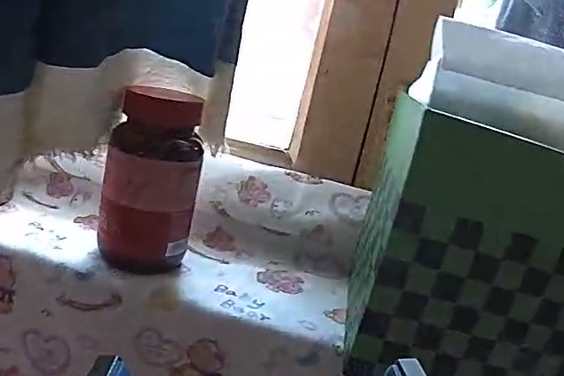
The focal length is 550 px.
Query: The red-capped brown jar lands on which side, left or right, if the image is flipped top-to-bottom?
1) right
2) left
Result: 2)
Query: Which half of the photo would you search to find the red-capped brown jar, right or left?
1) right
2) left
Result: 2)
